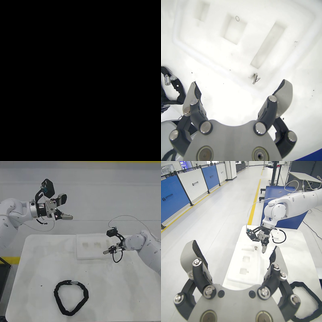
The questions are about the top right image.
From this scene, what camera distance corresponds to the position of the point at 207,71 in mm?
237

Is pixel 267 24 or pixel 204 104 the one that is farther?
pixel 204 104

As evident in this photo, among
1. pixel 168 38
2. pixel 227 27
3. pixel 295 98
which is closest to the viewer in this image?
pixel 227 27

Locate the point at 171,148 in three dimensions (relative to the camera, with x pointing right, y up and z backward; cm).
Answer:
(-36.9, -36.5, -32.7)

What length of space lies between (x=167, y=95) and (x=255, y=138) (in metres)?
0.509

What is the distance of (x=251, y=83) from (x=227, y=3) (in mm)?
179

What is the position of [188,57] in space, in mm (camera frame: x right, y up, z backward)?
(-188, 81, -237)

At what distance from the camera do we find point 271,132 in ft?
0.850

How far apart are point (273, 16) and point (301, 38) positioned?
0.064 metres

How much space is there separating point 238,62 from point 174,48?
264 millimetres

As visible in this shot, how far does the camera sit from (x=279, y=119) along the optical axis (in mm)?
87

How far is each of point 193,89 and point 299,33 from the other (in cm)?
19.7

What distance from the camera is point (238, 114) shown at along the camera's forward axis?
0.878 ft

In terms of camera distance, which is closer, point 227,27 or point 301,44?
point 301,44

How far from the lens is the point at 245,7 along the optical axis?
128mm

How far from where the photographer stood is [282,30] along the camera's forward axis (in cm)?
12.9

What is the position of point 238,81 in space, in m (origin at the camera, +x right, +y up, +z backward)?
(-0.008, -0.001, -0.190)

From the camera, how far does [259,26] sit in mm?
136

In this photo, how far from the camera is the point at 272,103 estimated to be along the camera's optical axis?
80 mm

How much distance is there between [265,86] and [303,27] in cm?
12.9

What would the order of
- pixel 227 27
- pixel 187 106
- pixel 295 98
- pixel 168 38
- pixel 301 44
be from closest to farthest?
pixel 187 106
pixel 301 44
pixel 227 27
pixel 295 98
pixel 168 38

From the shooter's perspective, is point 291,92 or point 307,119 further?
point 307,119

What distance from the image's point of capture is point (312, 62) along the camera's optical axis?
16.1 cm
